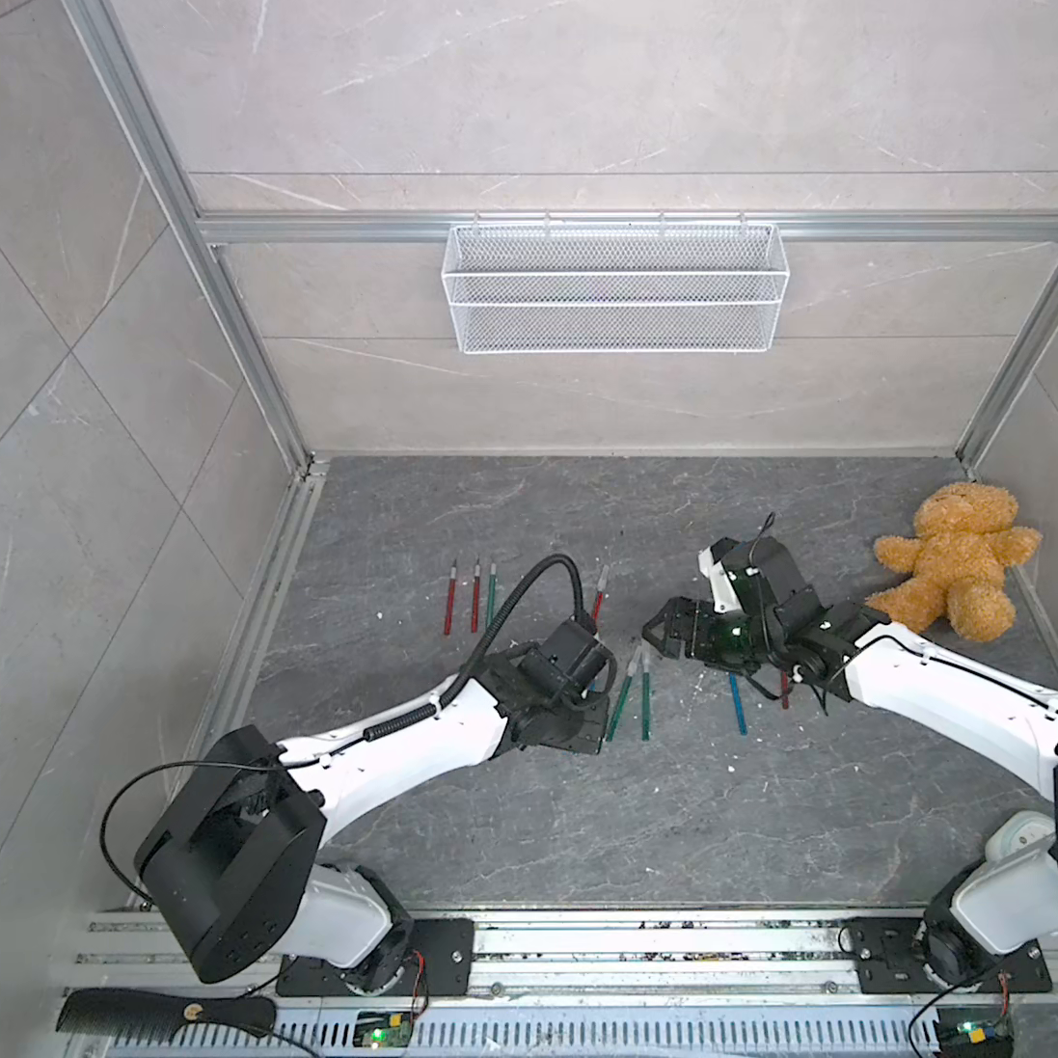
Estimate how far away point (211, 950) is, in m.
0.414
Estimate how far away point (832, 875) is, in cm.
80.9
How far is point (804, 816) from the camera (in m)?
0.853
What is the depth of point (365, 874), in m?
0.670
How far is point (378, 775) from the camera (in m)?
0.486
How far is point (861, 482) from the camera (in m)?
1.202
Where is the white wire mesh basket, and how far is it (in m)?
(506, 299), 0.896 m
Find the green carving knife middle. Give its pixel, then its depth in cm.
(617, 710), 93.5 cm
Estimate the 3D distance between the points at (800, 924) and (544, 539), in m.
0.623
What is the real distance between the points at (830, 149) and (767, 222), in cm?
10.9
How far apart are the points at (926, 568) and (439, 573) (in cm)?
72.2
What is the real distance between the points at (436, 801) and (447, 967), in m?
0.177
